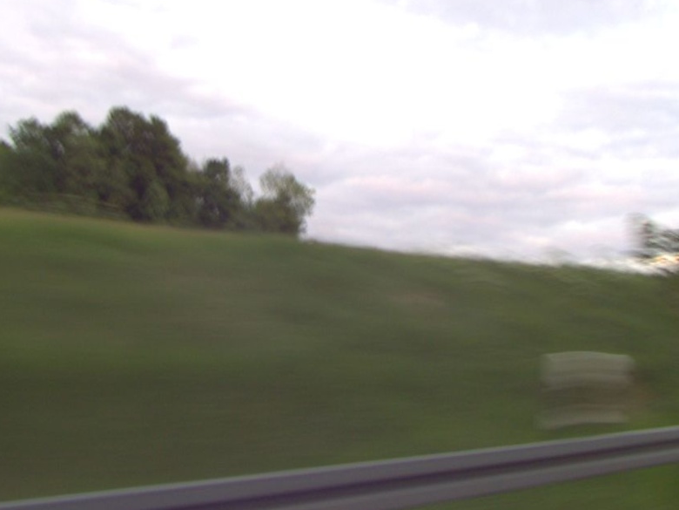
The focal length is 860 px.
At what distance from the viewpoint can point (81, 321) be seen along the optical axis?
884cm

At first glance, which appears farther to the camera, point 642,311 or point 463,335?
point 642,311

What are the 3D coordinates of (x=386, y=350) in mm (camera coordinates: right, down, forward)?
(586, 1169, 10942)

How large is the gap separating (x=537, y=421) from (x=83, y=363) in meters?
6.26

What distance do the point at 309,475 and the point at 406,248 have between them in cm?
1066

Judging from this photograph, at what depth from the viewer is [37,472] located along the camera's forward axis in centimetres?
650

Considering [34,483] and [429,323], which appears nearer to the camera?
[34,483]

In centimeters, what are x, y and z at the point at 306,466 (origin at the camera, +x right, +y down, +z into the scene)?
(-32, 198, 826)

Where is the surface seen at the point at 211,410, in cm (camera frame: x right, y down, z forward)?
(-123, 142, 807)

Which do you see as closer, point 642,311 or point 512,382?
point 512,382

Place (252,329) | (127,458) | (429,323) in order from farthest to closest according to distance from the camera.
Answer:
(429,323) → (252,329) → (127,458)

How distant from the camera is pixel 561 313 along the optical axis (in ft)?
55.3

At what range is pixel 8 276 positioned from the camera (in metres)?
8.98

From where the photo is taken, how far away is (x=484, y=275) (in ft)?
59.0

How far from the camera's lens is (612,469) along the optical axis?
7.02m

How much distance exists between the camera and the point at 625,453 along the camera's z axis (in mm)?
7252

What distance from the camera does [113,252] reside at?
36.7 ft

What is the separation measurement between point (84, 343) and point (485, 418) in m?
5.11

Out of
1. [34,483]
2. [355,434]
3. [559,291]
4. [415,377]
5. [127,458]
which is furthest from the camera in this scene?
[559,291]

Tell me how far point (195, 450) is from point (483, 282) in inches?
385

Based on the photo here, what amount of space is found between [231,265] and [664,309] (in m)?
10.9

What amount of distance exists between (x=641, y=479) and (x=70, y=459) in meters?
5.19

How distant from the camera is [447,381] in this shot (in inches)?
446
